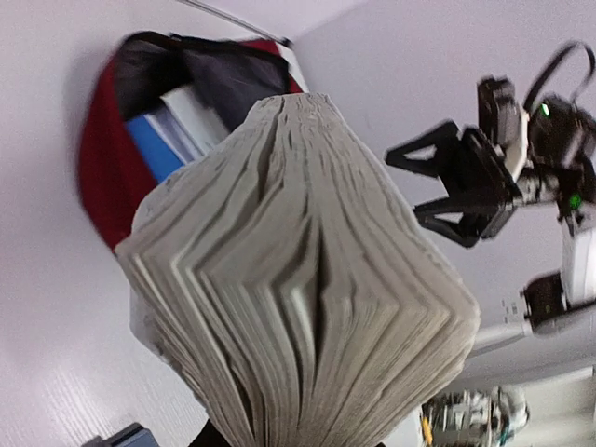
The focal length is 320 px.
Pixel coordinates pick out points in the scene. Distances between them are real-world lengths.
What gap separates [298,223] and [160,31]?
0.483 metres

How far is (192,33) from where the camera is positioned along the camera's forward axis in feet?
1.503

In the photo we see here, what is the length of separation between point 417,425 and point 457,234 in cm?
87.4

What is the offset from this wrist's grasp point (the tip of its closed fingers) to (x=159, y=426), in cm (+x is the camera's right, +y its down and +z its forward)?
(-13.1, 15.8, 15.9)

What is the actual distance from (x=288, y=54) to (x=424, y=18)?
363 millimetres

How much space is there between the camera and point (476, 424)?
2188 millimetres

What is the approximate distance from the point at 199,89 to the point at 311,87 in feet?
1.730

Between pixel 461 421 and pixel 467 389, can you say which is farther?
pixel 461 421

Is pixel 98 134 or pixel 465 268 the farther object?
pixel 465 268

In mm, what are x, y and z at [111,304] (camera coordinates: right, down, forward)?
(-169, 81, 260)

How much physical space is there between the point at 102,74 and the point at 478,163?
342 millimetres

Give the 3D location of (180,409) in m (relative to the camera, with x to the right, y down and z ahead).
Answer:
(-0.116, 0.202, 0.279)

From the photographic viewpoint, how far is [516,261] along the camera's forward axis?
1.972 feet

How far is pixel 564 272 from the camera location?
0.359 meters

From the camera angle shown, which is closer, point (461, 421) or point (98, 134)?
point (98, 134)

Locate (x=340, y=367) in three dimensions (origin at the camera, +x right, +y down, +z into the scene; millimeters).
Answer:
(9, 27, 53)

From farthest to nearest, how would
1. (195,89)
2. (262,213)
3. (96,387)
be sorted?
(195,89) → (96,387) → (262,213)

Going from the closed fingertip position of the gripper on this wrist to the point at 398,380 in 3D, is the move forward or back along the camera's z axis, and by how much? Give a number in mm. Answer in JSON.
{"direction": "back", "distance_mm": 41}

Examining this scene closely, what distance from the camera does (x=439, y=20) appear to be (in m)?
0.603

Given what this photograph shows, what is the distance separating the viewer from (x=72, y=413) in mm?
191

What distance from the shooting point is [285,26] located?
0.728m

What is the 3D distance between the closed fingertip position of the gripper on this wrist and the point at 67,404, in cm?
23.9

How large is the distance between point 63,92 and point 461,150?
1.345ft

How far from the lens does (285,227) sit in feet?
0.201

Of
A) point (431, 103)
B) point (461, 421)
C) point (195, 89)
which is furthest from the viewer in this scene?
point (461, 421)

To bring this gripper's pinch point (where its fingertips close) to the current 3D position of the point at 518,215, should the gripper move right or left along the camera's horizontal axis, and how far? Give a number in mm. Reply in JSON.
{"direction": "right", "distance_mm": 512}

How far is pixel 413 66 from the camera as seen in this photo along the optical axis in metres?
0.664
